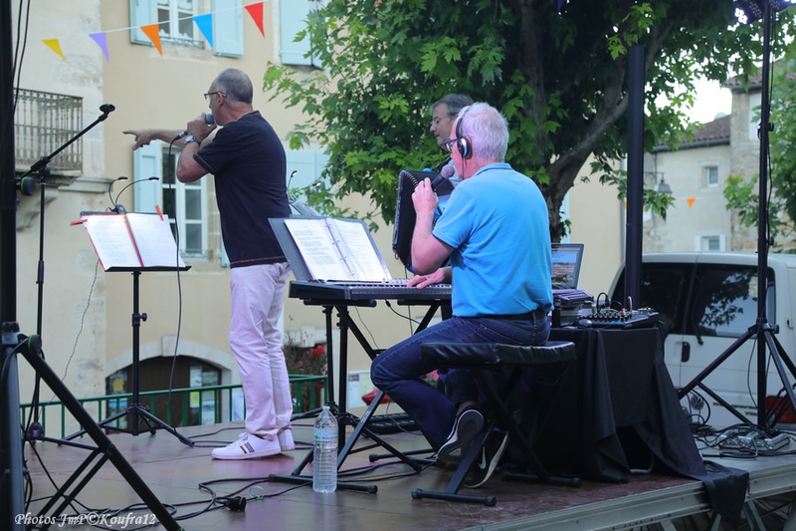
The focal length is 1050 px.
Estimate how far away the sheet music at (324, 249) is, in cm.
462.1
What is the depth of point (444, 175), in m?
4.906
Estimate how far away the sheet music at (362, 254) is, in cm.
486.7
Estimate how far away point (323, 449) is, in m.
4.332
